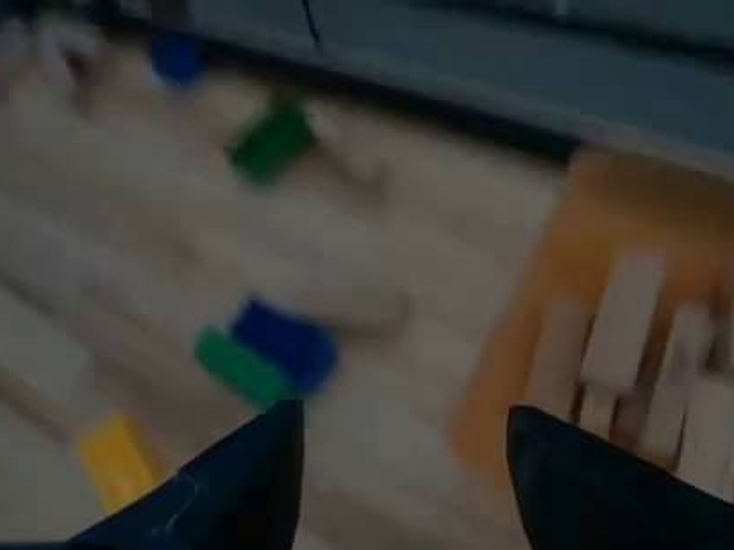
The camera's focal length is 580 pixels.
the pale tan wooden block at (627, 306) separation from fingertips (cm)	22.4
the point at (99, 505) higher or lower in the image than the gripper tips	lower
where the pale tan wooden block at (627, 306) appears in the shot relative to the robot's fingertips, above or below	above
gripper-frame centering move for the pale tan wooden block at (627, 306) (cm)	right 12.6 and down 3.8
